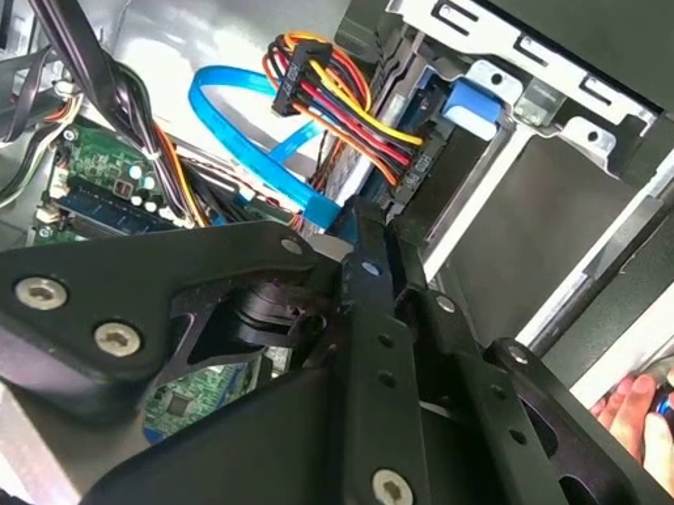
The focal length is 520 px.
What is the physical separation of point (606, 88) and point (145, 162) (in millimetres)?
258

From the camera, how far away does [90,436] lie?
0.215 feet

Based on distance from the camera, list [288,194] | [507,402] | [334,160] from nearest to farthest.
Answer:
[507,402] < [288,194] < [334,160]

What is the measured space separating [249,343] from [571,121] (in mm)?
118

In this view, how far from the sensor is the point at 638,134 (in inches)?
5.90

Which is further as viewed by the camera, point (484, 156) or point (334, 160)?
point (334, 160)

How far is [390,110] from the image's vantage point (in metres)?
0.168

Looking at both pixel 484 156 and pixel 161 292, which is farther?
pixel 484 156

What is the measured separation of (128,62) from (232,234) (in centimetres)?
25.0

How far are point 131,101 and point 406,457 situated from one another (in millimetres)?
223

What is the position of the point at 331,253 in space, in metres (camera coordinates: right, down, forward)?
(-0.001, 0.000, 0.126)

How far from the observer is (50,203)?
312 millimetres

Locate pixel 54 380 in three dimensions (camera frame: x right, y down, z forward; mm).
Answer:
(-35, 16, 64)

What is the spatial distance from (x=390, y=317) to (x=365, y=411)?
0.108 feet

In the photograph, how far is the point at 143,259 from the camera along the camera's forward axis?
8.5 centimetres

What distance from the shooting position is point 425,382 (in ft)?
0.356

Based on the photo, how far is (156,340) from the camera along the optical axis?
0.236ft

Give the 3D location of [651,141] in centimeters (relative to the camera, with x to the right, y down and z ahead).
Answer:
(9.1, -3.2, 14.8)

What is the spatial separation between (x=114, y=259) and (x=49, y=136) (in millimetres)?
266

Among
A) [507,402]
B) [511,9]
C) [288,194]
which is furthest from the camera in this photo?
[288,194]

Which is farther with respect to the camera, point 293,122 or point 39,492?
point 293,122

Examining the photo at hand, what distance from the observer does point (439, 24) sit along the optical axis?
0.137m

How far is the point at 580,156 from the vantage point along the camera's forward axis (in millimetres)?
229
